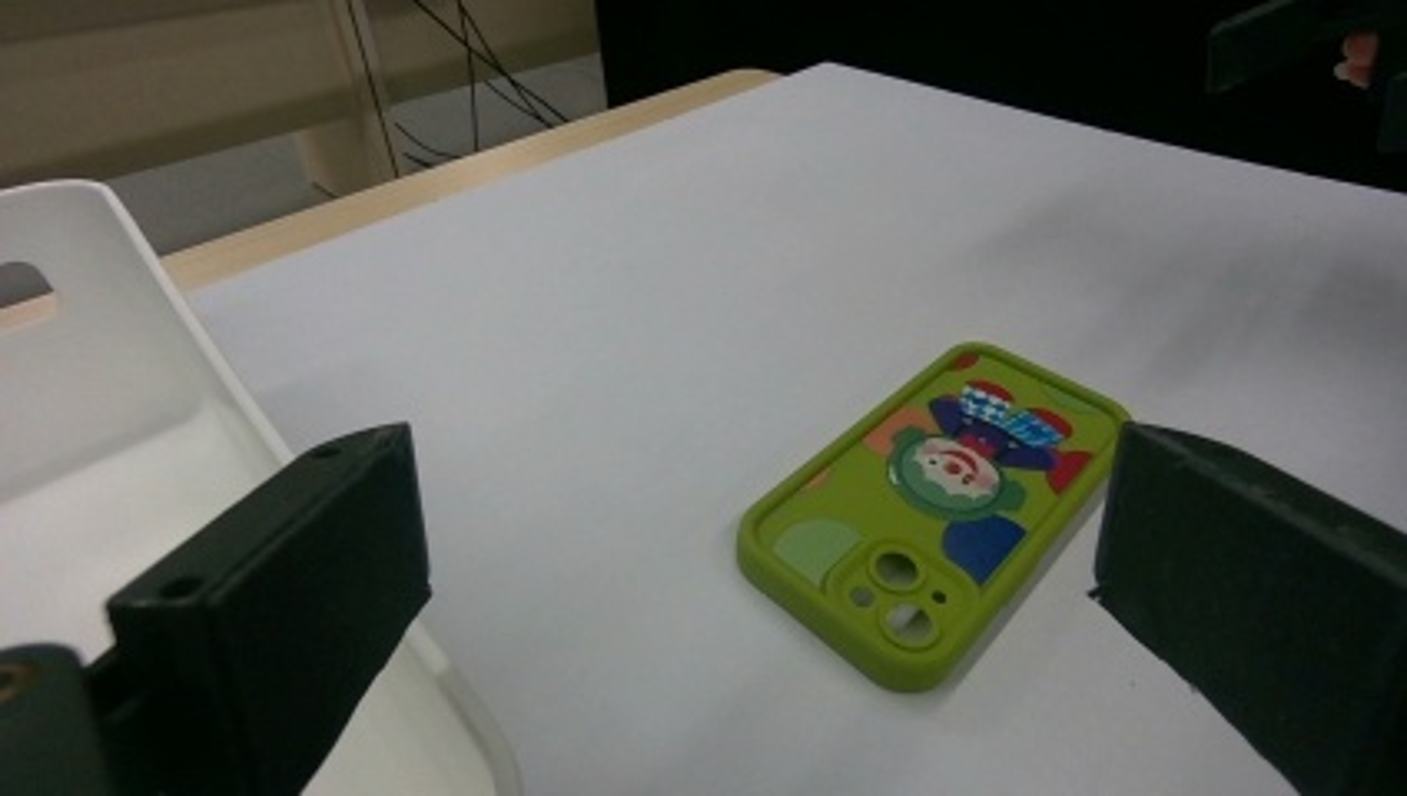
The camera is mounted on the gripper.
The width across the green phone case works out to 3.0 inches.
